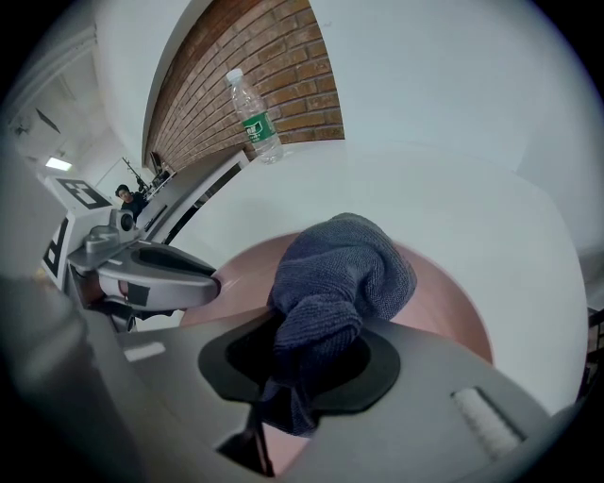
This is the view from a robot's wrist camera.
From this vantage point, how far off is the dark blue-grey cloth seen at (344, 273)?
3.2 inches.
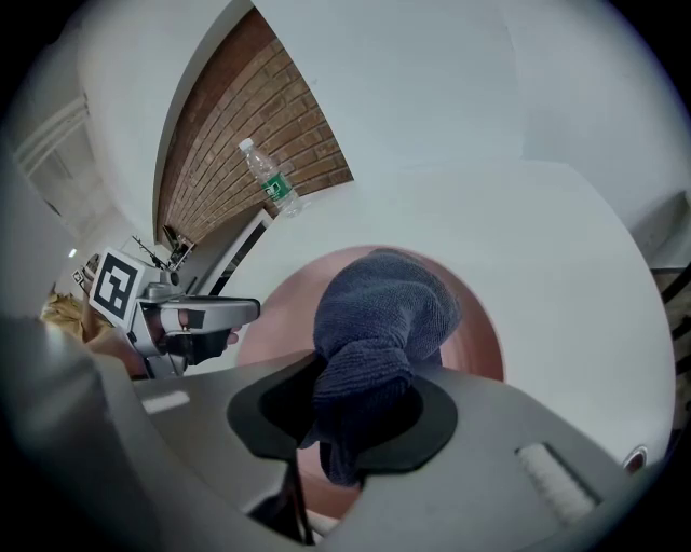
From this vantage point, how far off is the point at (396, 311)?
3.2 inches.
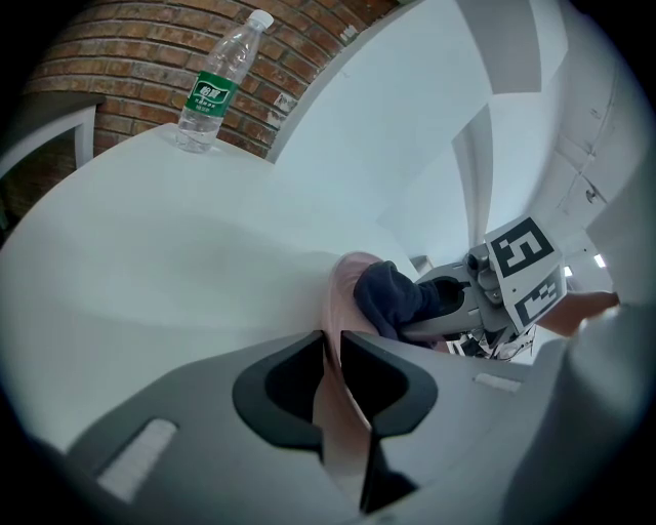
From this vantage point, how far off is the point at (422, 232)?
46.0 inches.
